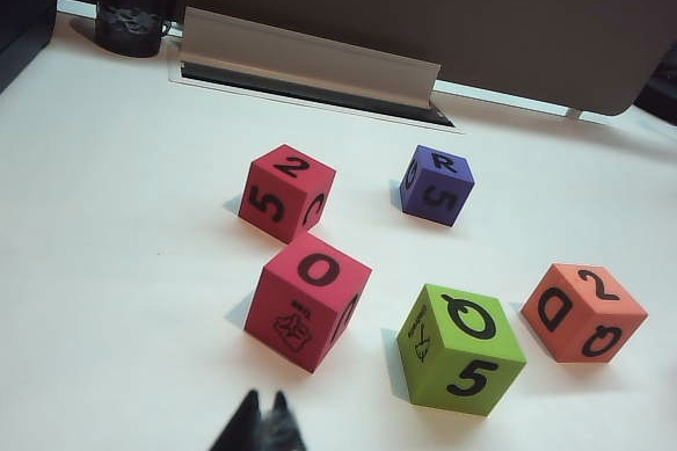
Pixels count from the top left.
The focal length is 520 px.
Which is farther from the robot gripper's fingertips: the red cube at (289, 184), or the lime-green block at (461, 355)?
the red cube
Can you tell me if the red cube at (289, 184) is right or left of the orange block at (582, 314) in this shot?
left
Does forward motion of 9.4 centimetres put the gripper's fingertips on the far side of the point level with the orange block at (582, 314)? Write 1 for yes and 0 for no.
0
Moving the red cube at (289, 184) toward the orange block at (582, 314): up or down, as seen in the picture?
down
